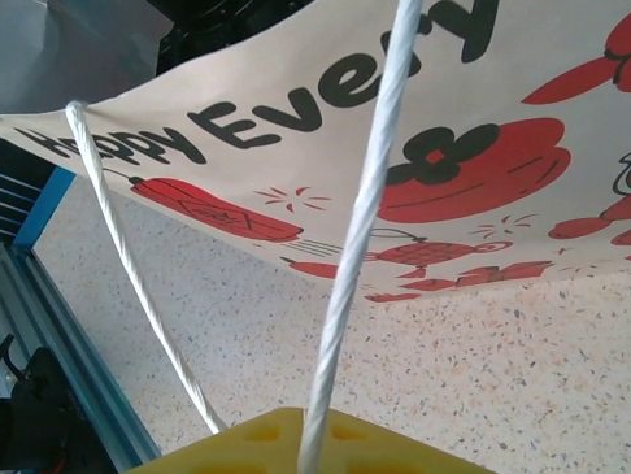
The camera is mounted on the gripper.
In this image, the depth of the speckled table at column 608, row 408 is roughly 26.1 cm.
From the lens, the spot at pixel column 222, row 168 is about 13.4 cm away.
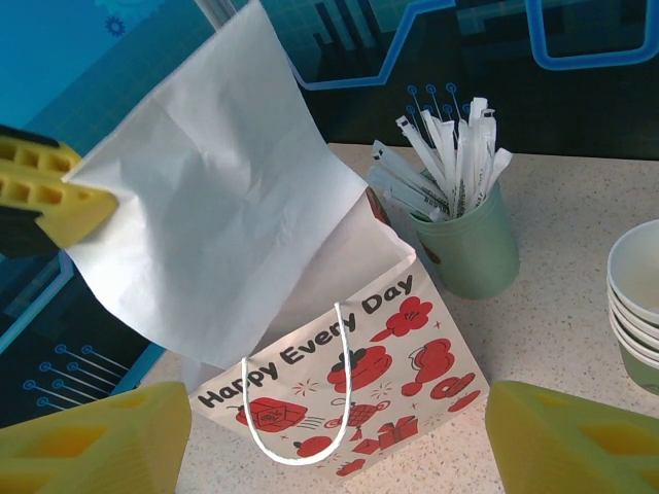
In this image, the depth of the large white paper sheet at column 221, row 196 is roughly 25.4 cm.
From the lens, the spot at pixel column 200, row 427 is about 62.0 cm away.
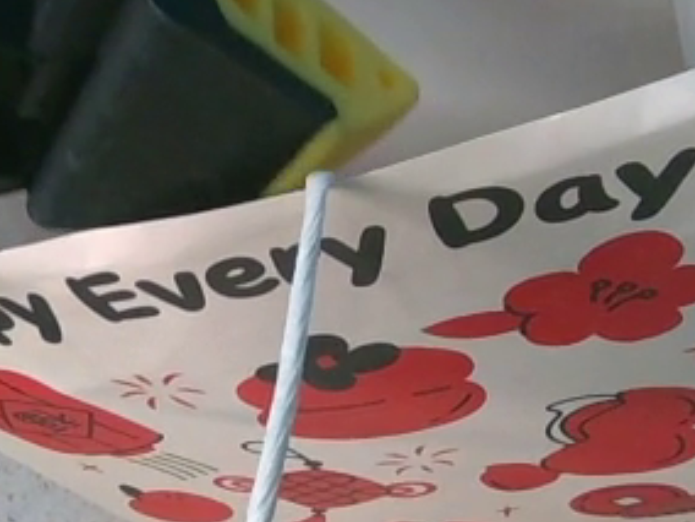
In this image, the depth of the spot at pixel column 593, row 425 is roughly 24.4 cm.
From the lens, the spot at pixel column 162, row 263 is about 17.0 cm away.
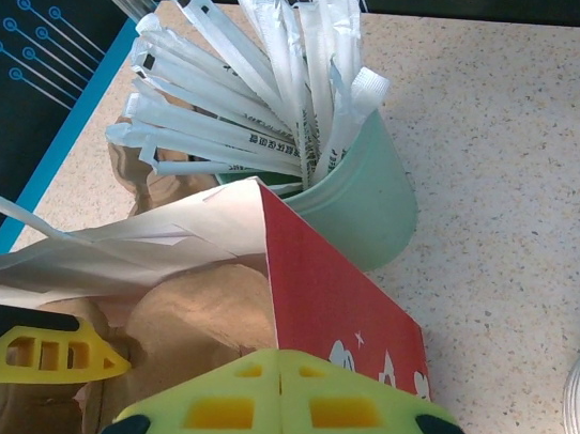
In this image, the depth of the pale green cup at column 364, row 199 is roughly 26.3 cm.
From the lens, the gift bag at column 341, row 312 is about 14.8 cm away.
